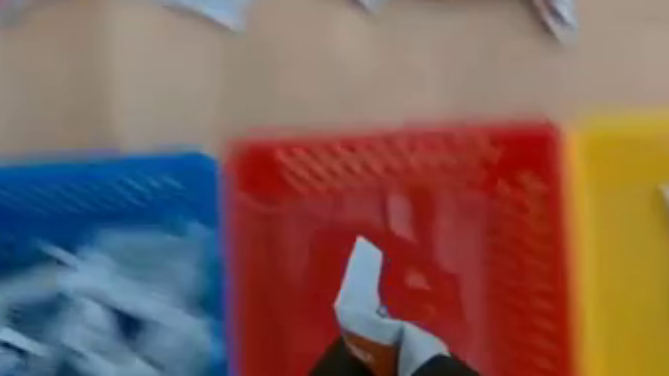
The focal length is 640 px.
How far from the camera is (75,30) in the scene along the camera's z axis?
0.273m

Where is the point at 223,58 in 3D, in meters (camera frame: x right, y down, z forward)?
(-0.047, -0.054, 0.272)

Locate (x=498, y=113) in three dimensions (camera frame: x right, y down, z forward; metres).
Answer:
(0.068, -0.031, 0.271)

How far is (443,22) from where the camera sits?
27.5cm

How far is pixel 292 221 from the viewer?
264mm

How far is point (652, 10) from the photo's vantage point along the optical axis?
0.275m

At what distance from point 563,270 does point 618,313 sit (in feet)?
0.212

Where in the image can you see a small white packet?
(361,298)

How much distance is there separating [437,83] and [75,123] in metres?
0.154

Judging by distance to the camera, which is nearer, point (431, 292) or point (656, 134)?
point (656, 134)

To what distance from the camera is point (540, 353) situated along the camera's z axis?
0.748 feet

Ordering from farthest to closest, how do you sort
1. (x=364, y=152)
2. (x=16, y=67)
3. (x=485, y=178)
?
(x=16, y=67), (x=485, y=178), (x=364, y=152)

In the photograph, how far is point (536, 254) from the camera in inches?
9.04

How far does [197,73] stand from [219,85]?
1.1cm

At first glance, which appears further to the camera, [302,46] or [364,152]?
[302,46]

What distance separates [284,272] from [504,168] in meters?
0.096

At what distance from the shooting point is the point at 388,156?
22.9 centimetres

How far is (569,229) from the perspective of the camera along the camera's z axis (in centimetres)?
21.1
